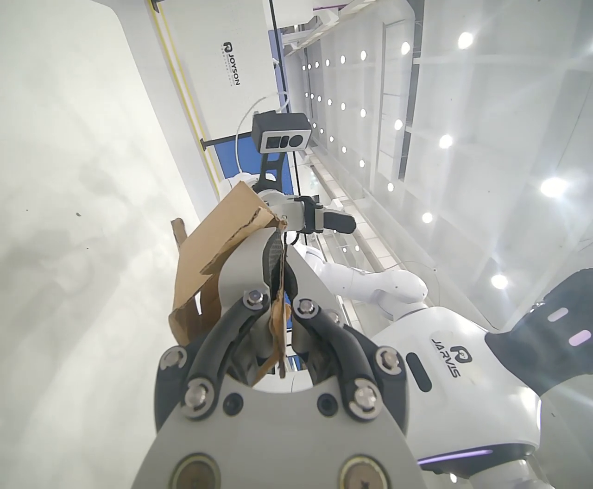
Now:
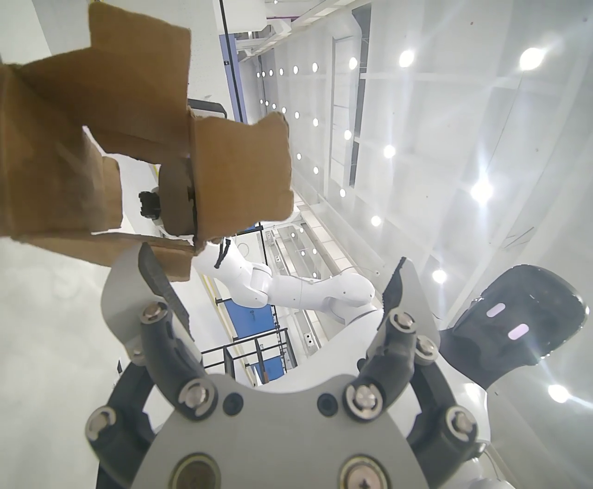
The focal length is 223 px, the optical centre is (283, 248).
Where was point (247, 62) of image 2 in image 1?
[292, 56]
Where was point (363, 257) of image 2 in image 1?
[411, 256]
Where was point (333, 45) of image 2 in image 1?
[384, 31]
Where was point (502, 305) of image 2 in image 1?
[565, 310]
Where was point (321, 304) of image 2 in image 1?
[370, 296]
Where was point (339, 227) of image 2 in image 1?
[385, 223]
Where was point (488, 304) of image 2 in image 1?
[550, 309]
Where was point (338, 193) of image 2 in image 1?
[386, 188]
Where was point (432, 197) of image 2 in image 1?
[495, 192]
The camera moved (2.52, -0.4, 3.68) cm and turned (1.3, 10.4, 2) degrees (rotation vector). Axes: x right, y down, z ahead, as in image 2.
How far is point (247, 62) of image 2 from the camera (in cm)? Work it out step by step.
Same point in image 1: (292, 56)
Lens distortion: too large to triangulate
Estimated depth ≈ 666.4 cm
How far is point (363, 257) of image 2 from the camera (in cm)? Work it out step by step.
Same point in image 1: (411, 256)
Lens distortion: small
Corrected for the turn = (411, 256) rotated by (-1.3, -10.4, -2) degrees = (362, 257)
Disparity in x = 362 − 363 = -1 px, too small to triangulate
Estimated depth ≈ 594.1 cm
